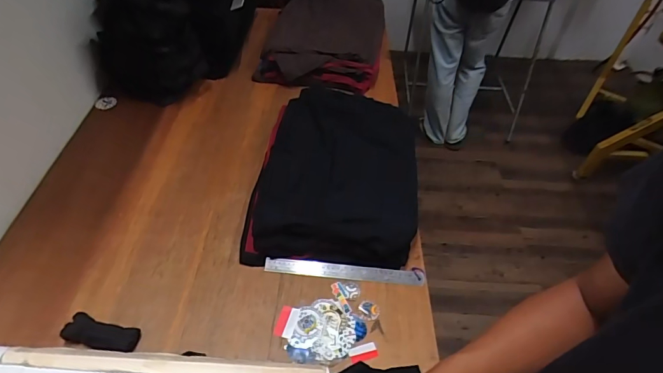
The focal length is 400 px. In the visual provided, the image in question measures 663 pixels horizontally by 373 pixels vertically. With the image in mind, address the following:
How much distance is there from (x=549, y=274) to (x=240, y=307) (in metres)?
1.56

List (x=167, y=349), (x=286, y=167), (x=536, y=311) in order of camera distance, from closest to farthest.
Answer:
1. (x=536, y=311)
2. (x=167, y=349)
3. (x=286, y=167)

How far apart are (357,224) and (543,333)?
436mm

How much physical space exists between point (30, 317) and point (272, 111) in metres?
0.73

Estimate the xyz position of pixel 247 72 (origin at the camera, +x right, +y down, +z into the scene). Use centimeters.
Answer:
(-26.5, -35.9, 126.4)

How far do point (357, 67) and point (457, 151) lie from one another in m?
1.25

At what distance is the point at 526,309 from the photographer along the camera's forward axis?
0.44 meters

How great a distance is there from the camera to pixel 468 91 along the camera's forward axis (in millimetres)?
2213

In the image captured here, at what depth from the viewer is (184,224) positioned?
90.6 cm

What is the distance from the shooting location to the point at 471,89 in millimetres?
2226

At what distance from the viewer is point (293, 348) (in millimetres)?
727

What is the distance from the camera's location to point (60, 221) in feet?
2.91

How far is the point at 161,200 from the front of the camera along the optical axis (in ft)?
3.08

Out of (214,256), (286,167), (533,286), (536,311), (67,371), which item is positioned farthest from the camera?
(533,286)

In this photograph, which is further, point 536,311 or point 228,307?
point 228,307

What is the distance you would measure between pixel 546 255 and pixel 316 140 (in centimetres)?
138.4

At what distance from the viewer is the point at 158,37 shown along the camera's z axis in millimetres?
1048

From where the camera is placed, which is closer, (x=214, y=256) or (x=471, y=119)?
(x=214, y=256)

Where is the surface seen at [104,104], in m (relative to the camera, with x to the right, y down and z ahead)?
(-0.654, -0.236, 1.159)

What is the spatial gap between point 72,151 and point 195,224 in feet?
1.37

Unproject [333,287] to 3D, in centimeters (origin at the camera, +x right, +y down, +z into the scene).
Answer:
(0.4, 20.3, 80.9)

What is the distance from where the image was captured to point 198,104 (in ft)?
3.73

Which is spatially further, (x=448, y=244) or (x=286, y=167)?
(x=448, y=244)
